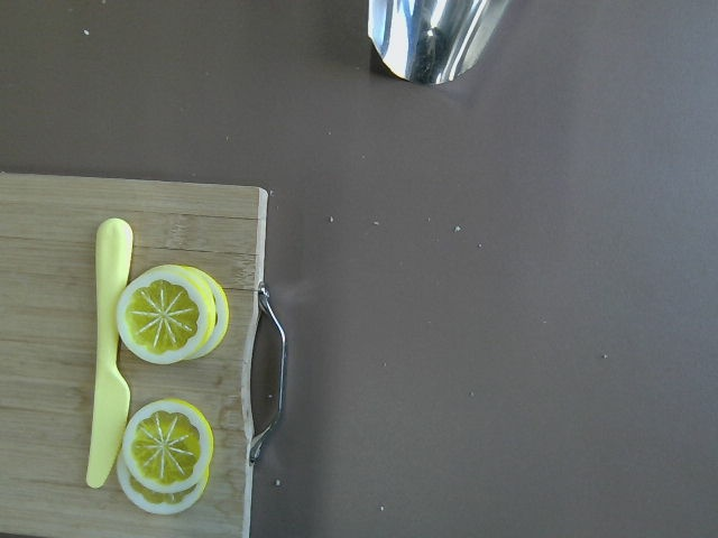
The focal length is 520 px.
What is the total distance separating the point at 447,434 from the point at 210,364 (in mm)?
158

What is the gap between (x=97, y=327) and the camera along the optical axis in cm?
33.3

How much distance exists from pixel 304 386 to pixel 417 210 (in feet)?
0.449

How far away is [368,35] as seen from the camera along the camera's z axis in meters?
0.333

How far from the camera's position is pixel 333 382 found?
13.37 inches

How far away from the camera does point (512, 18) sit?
327 mm

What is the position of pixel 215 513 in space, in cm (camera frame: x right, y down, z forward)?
(-9.2, 15.8, 33.1)

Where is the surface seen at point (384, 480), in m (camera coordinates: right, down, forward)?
(0.016, 0.139, 0.339)

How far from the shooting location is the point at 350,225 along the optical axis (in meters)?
0.337

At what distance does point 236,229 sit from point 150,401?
4.85 inches

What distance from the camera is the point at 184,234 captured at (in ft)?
1.074

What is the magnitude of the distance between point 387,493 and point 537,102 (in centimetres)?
26.9

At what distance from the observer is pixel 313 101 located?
1.105 ft

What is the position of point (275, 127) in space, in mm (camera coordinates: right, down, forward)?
(-56, -92, 339)

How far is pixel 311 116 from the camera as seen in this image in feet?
1.106

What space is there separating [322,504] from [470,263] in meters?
0.186

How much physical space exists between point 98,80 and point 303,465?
291mm

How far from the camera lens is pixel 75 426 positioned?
0.336 m
